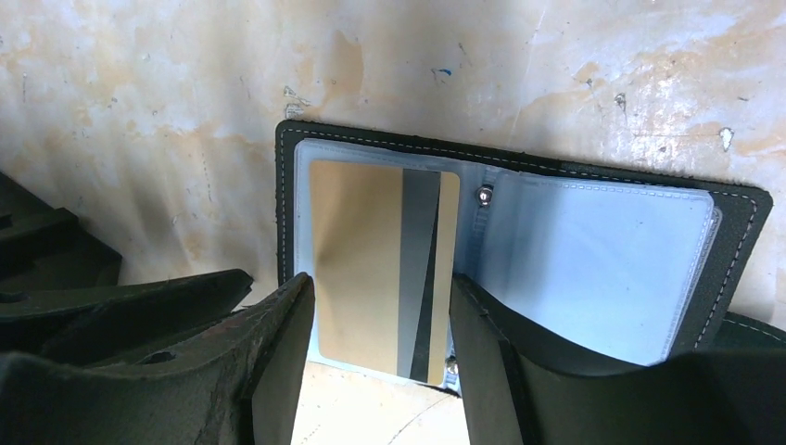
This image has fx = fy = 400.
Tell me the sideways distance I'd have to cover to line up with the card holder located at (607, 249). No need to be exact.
Right by 7 centimeters.
